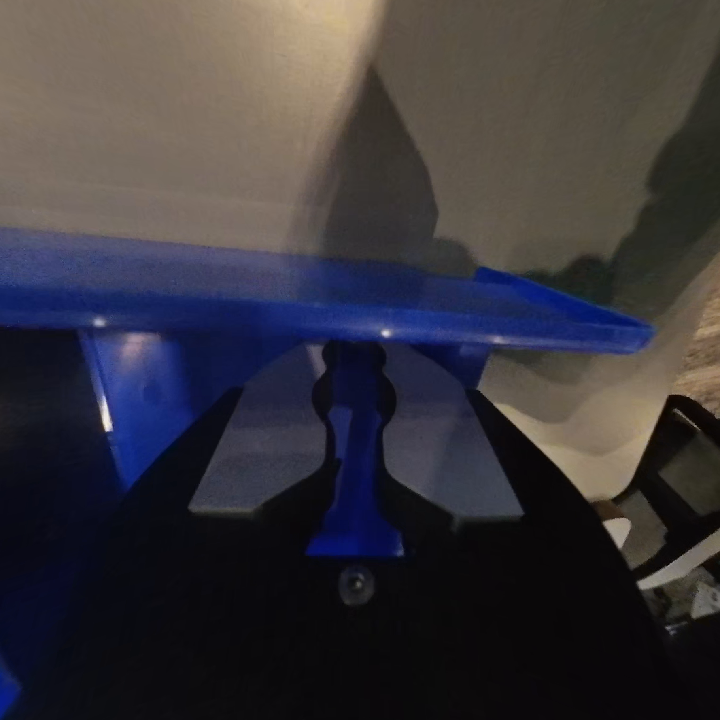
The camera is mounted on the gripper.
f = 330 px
**How much is the distance from the surface at (287,215) to the blue bin located at (216,306), in millimeters?**
~104 millimeters

**what's the real distance the surface at (598,300) to the surface at (436,651)
(in millimeters)**
~190 millimeters

**For the surface at (523,113) and the blue bin located at (216,306), how much farther from the camera is the first, in millimeters?**
~89 millimeters

**Find the distance between the surface at (292,204) and the camera. (in millimeters)**
~126 millimeters

**Depth check: which is nearer the camera, the surface at (436,651) or the surface at (42,468)?**
the surface at (436,651)

**is the surface at (598,300) behind the surface at (287,215) depth-wise**
yes

**distance camera the surface at (214,341)
(in millimeters)**
~144 millimeters

